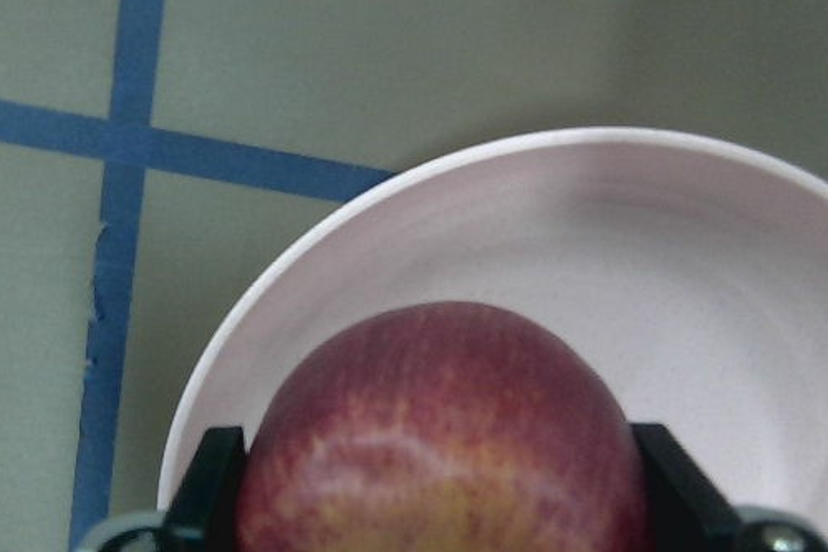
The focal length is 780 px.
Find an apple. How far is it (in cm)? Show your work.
Position in the image: (442, 503)
Edges: (242, 487), (643, 487)
Span in pixels = 643 - 242 = 401 px
Actual span ≈ 6.6 cm
Depth = focal length · actual span / span in pixels = 780 · 6.6 / 401 = 12.8 cm
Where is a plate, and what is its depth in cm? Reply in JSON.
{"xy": [716, 279], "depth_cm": 18.3}
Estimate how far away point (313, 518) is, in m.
0.122
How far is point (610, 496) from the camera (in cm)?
12.3
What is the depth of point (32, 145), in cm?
18.2
